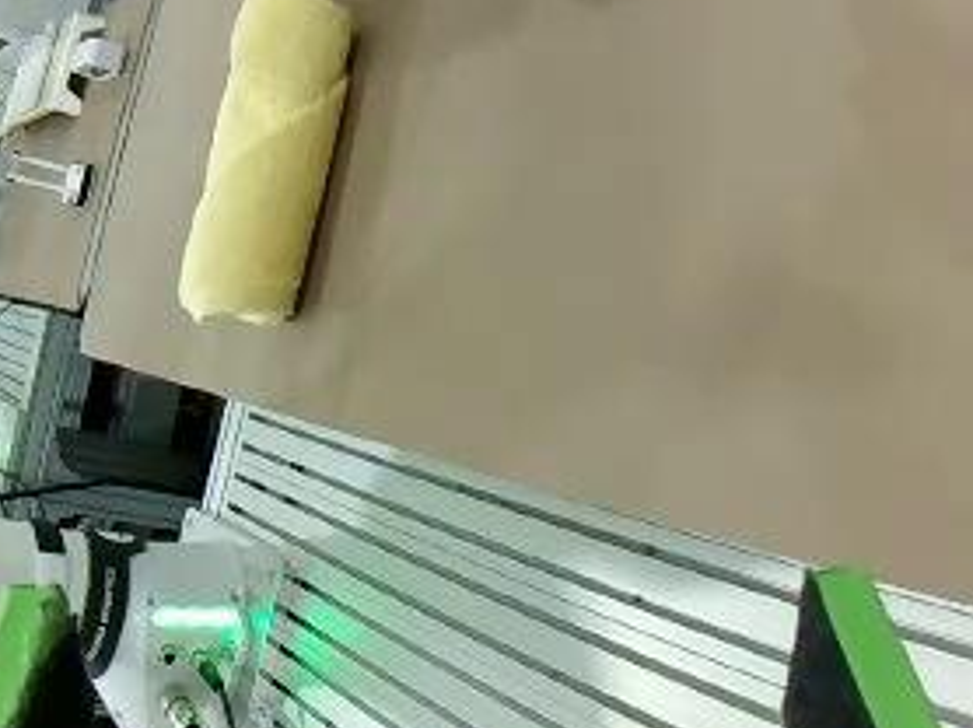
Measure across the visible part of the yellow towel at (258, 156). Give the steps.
True size ≈ 7.6 cm
Opposite edges: (211, 146), (328, 172)
Size in the image = √((328 - 211)² + (172 - 146)²) = 120 px
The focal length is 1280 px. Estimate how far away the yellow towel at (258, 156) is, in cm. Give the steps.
Depth = focal length × true size / size in the image = 1280 × 7.6 / 120 = 81.1 cm
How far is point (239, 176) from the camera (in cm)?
78.4
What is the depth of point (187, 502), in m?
2.166
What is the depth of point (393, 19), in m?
0.789
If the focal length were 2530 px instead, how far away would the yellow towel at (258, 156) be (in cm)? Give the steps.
Depth = focal length × true size / size in the image = 2530 × 7.6 / 120 = 160.2 cm
